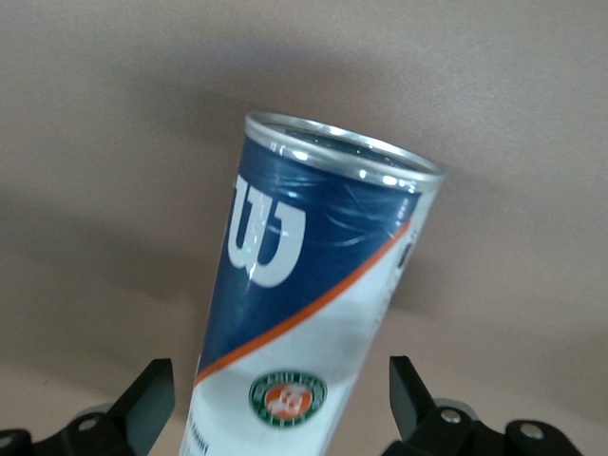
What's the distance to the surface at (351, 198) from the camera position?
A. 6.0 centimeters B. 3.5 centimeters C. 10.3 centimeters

C

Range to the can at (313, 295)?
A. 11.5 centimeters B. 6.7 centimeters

A

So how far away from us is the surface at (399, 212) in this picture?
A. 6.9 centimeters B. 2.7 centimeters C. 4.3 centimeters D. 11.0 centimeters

D

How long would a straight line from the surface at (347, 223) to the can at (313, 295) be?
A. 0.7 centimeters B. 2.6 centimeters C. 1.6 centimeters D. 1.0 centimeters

B

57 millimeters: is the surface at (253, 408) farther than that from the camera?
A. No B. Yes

B

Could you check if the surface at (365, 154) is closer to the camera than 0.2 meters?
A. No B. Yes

B

